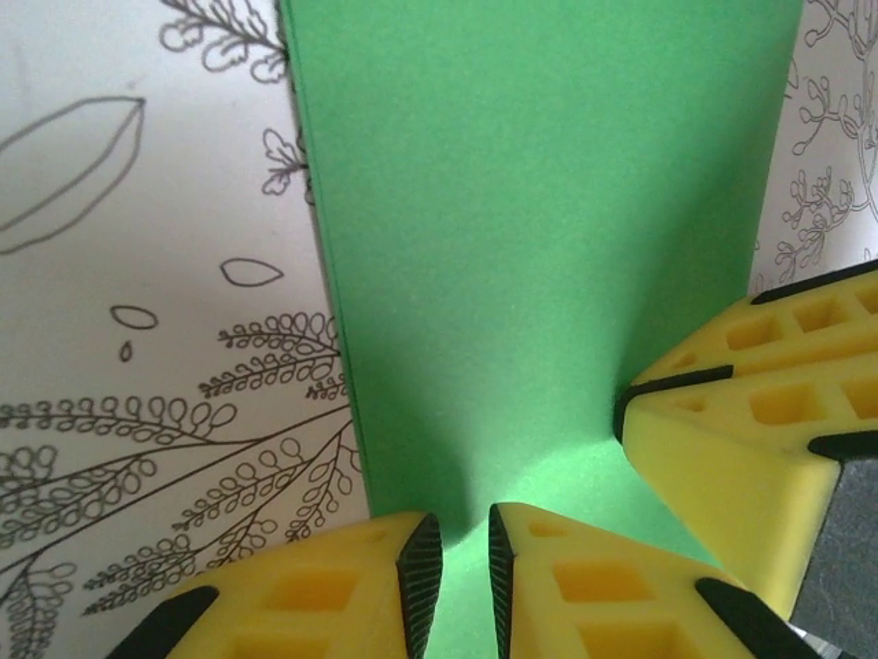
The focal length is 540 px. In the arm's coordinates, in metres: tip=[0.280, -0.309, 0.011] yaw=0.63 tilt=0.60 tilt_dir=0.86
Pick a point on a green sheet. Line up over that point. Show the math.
Green sheet: pixel (541, 172)
Where the gripper would land: (451, 523)
Error right in the picture ≈ 0.017 m
Error up in the picture ≈ 0.058 m
Picture right, in the arm's axes = (cos(yaw), sin(yaw)) = (cos(0.63), sin(0.63)) = (0.808, 0.589)
Picture up, in the arm's axes = (-sin(yaw), cos(yaw)) = (-0.589, 0.808)
Move = error right * picture right + error up * picture up = 0.017 * (0.808, 0.589) + 0.058 * (-0.589, 0.808) = (-0.020, 0.057) m
New position = tip + move = (0.280, -0.309) + (-0.020, 0.057) = (0.260, -0.252) m
Length of the move = sqrt((-0.020)^2 + 0.057^2) = 0.060 m
Lined up before the move (within 0.02 m)? 0.060 >= 0.02, so no
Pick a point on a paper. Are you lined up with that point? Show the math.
Paper: pixel (187, 445)
Where the gripper would land: (451, 523)
Error right in the picture ≈ -0.038 m
Error up in the picture ≈ 0.029 m
Picture right, in the arm's axes = (cos(yaw), sin(yaw)) = (cos(0.63), sin(0.63)) = (0.808, 0.589)
Picture up, in the arm's axes = (-sin(yaw), cos(yaw)) = (-0.589, 0.808)
Move = error right * picture right + error up * picture up = -0.038 * (0.808, 0.589) + 0.029 * (-0.589, 0.808) = (-0.048, 0.001) m
New position = tip + move = (0.280, -0.309) + (-0.048, 0.001) = (0.232, -0.308) m
Length of the move = sqrt((-0.048)^2 + 0.001^2) = 0.048 m
Lined up (within 0.02 m)? 0.048 >= 0.02, so no
